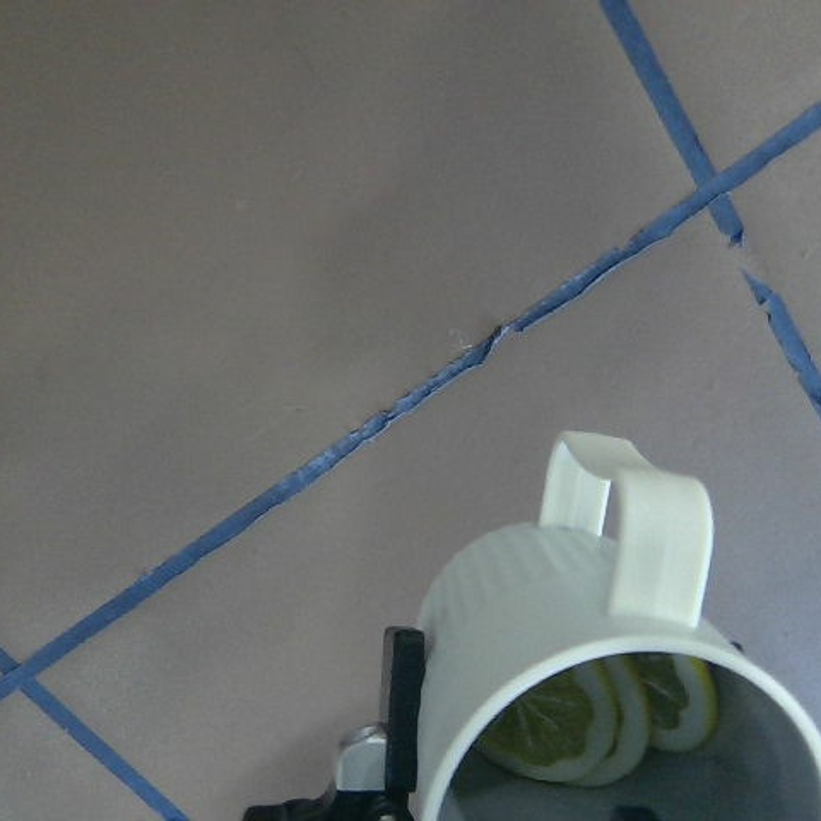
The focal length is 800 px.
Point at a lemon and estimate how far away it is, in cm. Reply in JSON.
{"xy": [553, 734], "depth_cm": 18.9}
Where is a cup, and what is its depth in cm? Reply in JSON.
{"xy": [537, 599], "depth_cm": 17.1}
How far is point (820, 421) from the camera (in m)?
0.391
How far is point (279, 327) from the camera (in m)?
0.349
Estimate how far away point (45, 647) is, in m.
0.387
